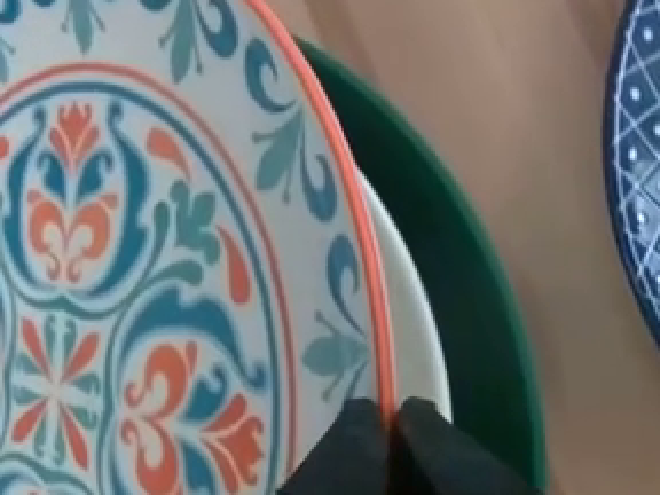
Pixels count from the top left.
1. Depth of point (583, 452) from the viewer?
7.3 inches
2. distance from camera to point (503, 349)?
6.5 inches
3. Looking at this photo, is point (221, 383) or point (28, 276) farther from where the picture was taken?
point (28, 276)
